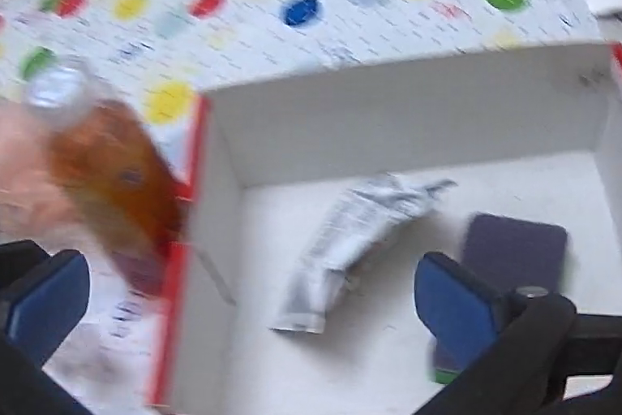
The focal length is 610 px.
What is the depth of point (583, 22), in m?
0.489
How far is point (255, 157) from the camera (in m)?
0.432
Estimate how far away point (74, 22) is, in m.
0.684
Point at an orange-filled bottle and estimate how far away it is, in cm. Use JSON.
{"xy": [107, 165], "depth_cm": 32.0}
